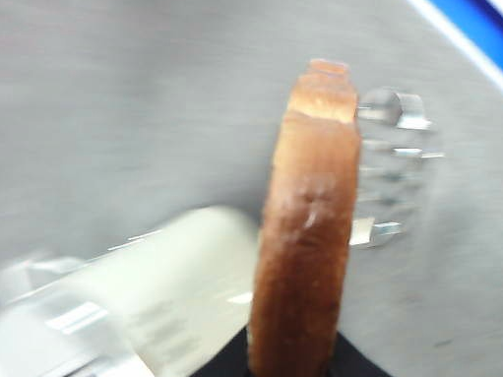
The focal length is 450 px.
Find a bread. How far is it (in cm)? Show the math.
Location: (307, 215)
Opposite edges: (258, 255), (344, 267)
Size in pixels = √((344 - 258)² + (267 - 255)²) = 87 px
True size ≈ 1.6 cm
Distance = focal length · true size / size in pixels = 450 · 1.6 / 87 = 8.3 cm
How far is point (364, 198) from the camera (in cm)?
32.5
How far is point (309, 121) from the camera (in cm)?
8.3
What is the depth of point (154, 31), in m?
0.342
